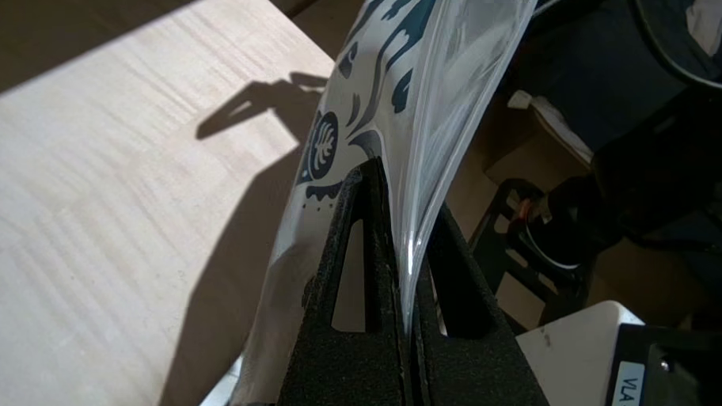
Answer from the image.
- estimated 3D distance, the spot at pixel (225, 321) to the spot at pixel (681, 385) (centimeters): 23
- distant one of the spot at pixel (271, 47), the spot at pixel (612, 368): spot at pixel (271, 47)
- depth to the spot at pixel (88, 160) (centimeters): 30
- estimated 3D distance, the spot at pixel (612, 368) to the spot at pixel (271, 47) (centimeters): 33
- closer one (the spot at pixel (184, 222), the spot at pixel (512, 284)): spot at pixel (184, 222)
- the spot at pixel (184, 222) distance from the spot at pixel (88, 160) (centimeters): 7
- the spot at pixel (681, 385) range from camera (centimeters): 24
